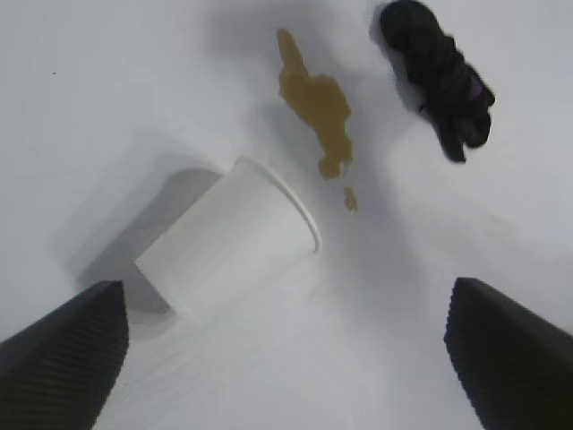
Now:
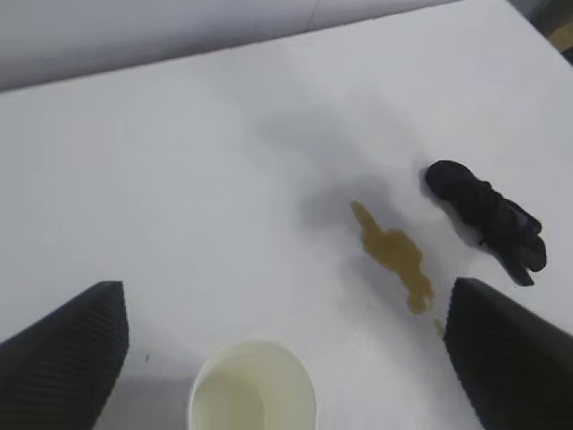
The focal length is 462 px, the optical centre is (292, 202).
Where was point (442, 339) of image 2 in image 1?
[350, 209]
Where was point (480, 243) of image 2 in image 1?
[420, 108]
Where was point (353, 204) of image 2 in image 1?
[280, 33]
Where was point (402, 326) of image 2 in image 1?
[307, 190]
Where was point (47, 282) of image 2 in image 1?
out of view
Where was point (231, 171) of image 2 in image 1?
out of view
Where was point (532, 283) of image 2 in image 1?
[464, 160]
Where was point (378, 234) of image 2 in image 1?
[303, 77]
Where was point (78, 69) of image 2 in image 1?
out of view
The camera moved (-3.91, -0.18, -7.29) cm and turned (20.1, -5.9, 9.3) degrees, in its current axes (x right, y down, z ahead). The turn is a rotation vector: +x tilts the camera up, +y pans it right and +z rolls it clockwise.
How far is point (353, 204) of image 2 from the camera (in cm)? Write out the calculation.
Same point in image 1: (280, 33)
Lens distortion: small
Corrected for the turn = (280, 33) rotated by (-20.1, 5.9, -9.3) degrees = (314, 202)
Parallax in x = 314 - 353 = -39 px
Pixels from centre = 314 - 292 = 22 px
Depth = (focal length · move right - pixels from centre · move ahead) / parallax = (462 · (-3.91) - 22 · (-7.29)) / (-39) = (-1806.42 - (-160.38)) / (-39) = -1646.04 / (-39) = 42.2 cm
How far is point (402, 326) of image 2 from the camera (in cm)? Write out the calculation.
Same point in image 1: (307, 190)
Lens distortion: small
Corrected for the turn = (307, 190) rotated by (-20.1, 5.9, -9.3) degrees = (369, 351)
Parallax in x = 369 - 402 = -33 px
Pixels from centre = 369 - 292 = 77 px
Depth = (focal length · move right - pixels from centre · move ahead) / parallax = (462 · (-3.91) - 77 · (-7.29)) / (-33) = (-1806.42 - (-561.33)) / (-33) = -1245.09 / (-33) = 37.7 cm
